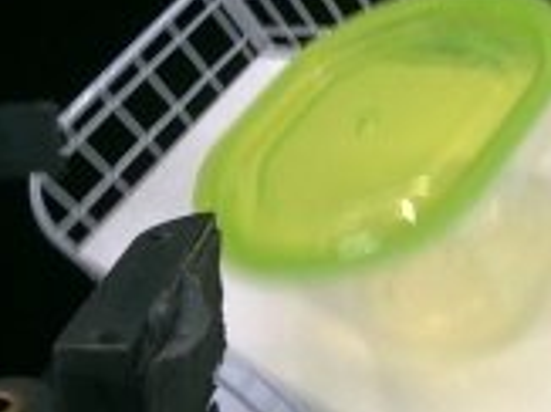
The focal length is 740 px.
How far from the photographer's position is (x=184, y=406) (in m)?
0.087

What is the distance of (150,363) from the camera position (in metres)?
0.079

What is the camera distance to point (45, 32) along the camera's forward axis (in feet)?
3.014

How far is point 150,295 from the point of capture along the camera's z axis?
88 millimetres

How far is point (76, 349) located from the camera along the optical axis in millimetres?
77
